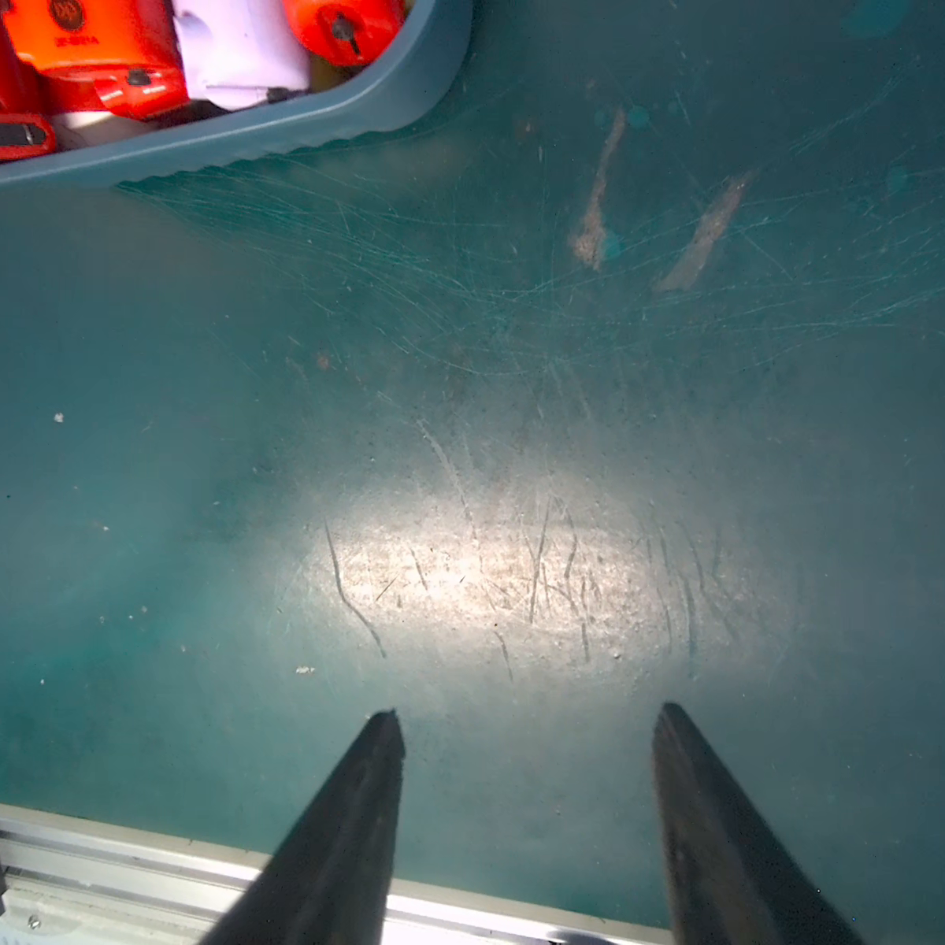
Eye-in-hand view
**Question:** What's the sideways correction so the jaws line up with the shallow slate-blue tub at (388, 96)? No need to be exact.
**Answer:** 0.05m to the left

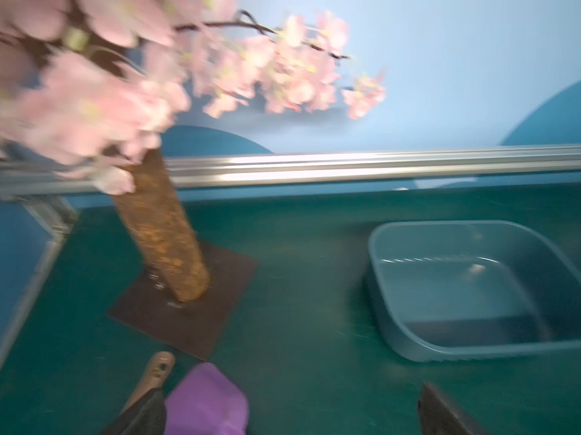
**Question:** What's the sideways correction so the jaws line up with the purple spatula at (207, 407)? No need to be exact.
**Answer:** 0.08m to the left

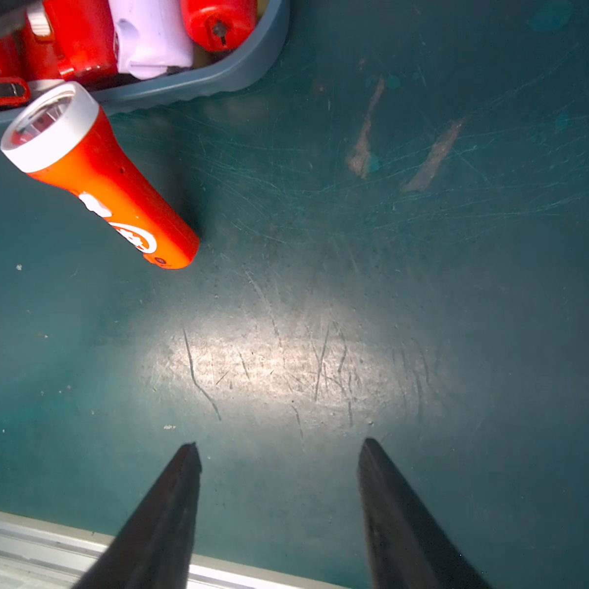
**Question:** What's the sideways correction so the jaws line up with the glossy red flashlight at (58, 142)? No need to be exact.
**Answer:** 0.10m to the left

